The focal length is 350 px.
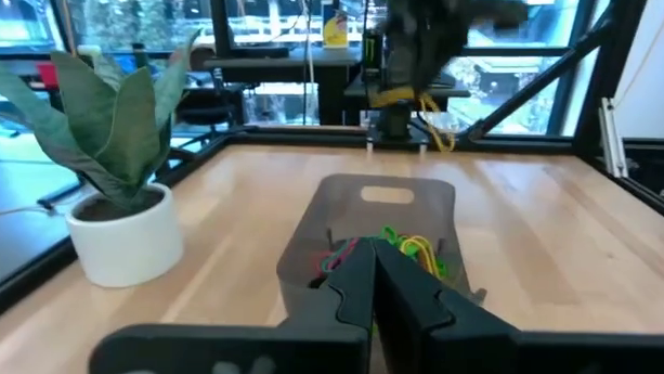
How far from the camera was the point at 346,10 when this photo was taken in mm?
1305

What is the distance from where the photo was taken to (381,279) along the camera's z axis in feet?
0.28

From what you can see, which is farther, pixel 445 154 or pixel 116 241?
pixel 445 154

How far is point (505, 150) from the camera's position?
27.49 inches

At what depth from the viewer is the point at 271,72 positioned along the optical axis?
1100 mm

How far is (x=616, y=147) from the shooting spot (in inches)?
23.53

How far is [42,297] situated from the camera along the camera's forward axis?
330 millimetres

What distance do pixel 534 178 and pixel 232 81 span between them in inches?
36.24

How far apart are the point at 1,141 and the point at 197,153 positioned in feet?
12.87

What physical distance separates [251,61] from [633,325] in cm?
108.0

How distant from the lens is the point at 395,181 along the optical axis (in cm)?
38.4

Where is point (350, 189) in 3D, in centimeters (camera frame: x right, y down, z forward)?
(2.1, 0.2, 39.4)

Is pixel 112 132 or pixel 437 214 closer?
pixel 112 132

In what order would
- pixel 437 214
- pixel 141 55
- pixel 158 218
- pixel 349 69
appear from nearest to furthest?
1. pixel 158 218
2. pixel 437 214
3. pixel 349 69
4. pixel 141 55

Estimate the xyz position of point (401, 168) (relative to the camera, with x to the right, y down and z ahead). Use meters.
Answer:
(0.124, -0.033, 0.630)

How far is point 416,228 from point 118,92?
31.4 cm

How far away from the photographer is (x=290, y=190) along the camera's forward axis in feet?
1.79

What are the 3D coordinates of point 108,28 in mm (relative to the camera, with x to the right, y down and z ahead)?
(-1770, -1256, 2778)

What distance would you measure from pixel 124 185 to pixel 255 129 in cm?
49.9

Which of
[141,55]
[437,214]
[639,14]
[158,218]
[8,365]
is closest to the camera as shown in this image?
[8,365]

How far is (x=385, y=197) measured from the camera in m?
0.40

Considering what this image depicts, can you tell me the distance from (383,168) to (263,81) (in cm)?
65.2

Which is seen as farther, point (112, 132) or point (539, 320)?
point (539, 320)
